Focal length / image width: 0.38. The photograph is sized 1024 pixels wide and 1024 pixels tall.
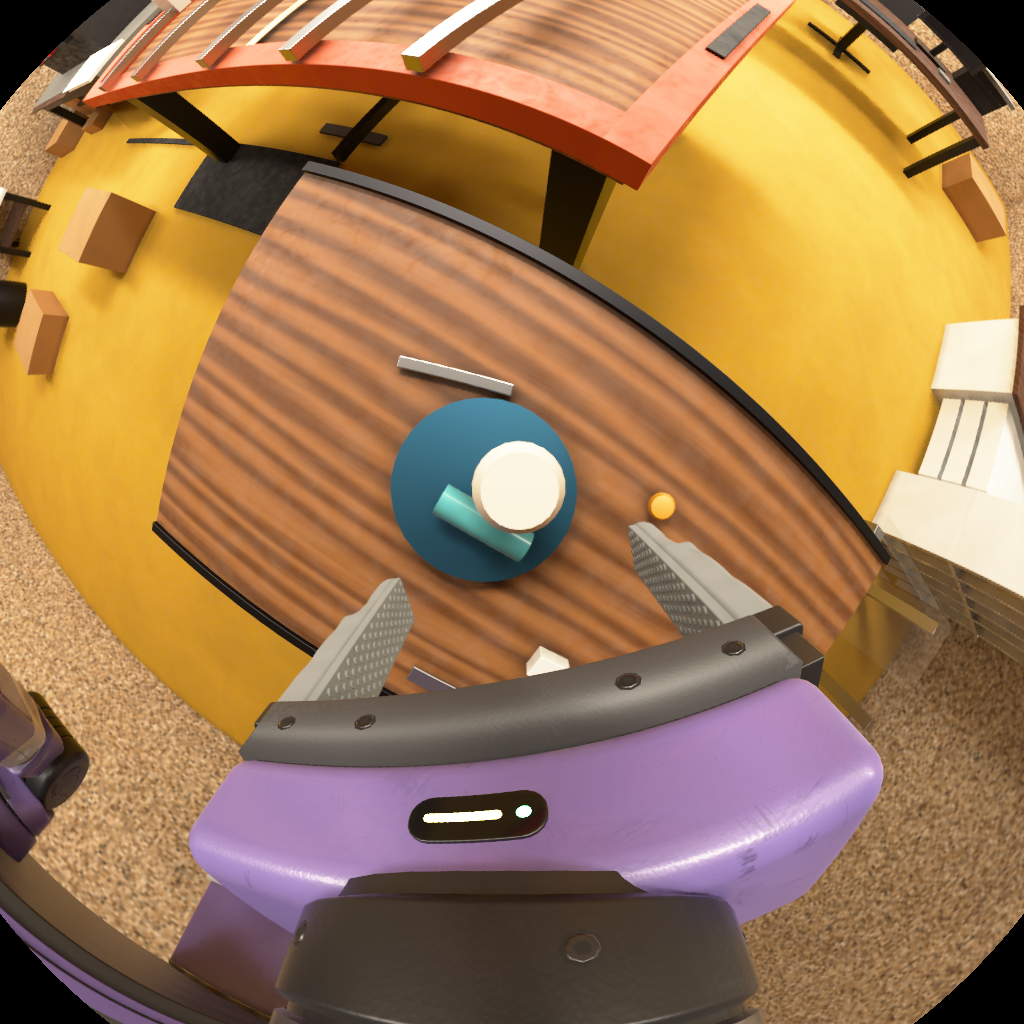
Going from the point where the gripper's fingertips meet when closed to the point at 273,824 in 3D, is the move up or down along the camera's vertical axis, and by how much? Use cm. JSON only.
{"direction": "down", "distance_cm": 1.8}

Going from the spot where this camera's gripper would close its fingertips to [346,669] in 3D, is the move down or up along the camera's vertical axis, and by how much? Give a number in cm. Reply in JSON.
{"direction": "down", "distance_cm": 2.1}

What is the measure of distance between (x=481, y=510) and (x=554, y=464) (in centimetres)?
9.0

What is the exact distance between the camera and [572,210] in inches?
27.88

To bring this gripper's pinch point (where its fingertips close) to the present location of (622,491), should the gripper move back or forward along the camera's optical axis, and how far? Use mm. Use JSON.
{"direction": "forward", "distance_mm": 382}

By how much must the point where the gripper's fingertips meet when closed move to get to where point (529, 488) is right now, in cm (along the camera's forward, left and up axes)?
(21.2, -1.5, 5.4)

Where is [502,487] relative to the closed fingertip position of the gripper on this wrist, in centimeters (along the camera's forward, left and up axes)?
(21.1, 1.2, 5.5)

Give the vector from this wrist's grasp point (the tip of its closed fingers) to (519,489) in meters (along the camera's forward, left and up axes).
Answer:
(0.212, -0.005, 0.053)

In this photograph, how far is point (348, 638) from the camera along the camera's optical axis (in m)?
0.127

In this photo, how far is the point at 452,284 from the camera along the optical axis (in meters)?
0.497

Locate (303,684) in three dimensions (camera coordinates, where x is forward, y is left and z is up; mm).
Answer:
(100, 64, -53)

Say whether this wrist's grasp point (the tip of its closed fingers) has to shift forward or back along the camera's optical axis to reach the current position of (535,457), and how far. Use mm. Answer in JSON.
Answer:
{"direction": "forward", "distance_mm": 206}

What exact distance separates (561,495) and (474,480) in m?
0.092

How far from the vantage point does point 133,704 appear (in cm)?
146.2

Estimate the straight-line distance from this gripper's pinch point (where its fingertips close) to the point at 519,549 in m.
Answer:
0.319

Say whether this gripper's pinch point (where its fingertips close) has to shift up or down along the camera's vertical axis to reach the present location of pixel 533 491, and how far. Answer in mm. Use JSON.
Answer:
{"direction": "up", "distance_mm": 51}

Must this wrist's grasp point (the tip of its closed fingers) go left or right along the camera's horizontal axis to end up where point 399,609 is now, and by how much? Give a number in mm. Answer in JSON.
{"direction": "left", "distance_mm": 54}

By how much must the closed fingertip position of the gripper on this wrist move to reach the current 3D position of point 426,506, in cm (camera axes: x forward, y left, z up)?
(35.2, 12.1, 3.8)

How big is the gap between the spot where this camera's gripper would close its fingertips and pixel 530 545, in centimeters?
36.5

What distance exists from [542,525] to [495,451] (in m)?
0.092
